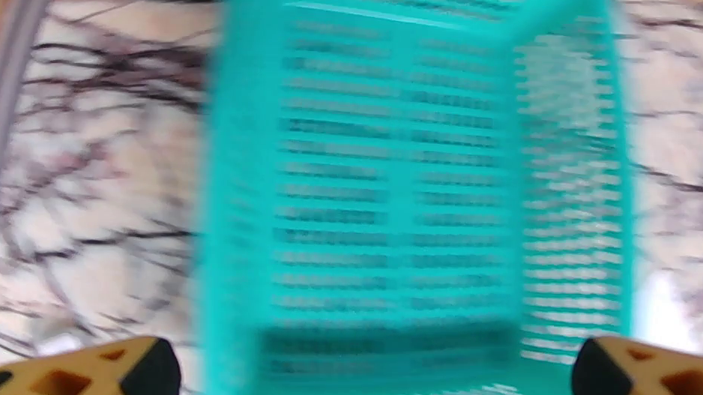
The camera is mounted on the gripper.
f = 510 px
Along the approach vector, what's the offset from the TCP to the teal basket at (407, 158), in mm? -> 248 millimeters.
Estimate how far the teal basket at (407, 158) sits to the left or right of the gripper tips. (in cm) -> 3.7 centimeters to the right.
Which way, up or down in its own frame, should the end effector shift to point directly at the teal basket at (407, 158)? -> Down.
